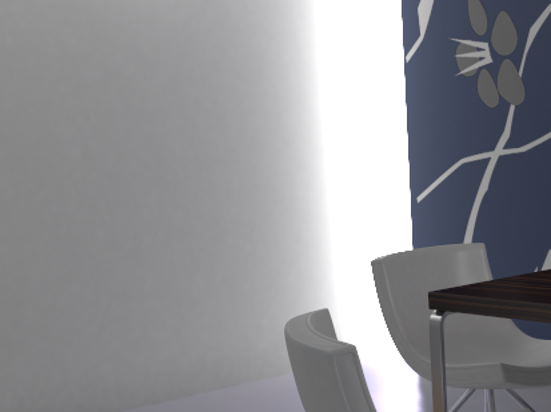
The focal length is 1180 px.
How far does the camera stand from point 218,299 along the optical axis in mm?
5706

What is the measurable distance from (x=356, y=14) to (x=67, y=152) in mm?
1870

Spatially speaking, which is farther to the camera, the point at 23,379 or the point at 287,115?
the point at 287,115

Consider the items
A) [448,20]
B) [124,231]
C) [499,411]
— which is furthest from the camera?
[448,20]

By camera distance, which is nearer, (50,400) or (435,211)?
(50,400)

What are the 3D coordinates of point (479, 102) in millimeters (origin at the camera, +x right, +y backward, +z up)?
(987, -5663, 503)

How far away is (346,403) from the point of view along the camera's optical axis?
2.35 meters

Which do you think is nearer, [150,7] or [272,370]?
[150,7]

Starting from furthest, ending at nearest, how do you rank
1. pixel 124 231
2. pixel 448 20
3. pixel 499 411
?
pixel 448 20 > pixel 124 231 > pixel 499 411

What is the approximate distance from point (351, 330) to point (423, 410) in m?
1.22

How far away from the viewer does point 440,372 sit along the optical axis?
3117mm

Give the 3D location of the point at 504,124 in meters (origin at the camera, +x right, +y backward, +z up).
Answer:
(1.09, -5.55, 0.39)

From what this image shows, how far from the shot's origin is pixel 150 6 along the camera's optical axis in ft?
17.8

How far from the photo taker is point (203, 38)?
5621 mm

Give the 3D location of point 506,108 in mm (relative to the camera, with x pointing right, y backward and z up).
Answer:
(1092, -5535, 460)

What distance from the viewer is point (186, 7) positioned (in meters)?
5.55

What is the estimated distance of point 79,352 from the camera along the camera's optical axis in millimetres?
5248

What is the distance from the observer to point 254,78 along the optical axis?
19.1ft

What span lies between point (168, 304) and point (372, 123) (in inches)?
61.8

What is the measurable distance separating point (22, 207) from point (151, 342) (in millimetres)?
899

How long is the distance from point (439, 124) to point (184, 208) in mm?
1347

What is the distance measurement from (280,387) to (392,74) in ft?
6.05

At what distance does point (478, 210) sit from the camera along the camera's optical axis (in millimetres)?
5727
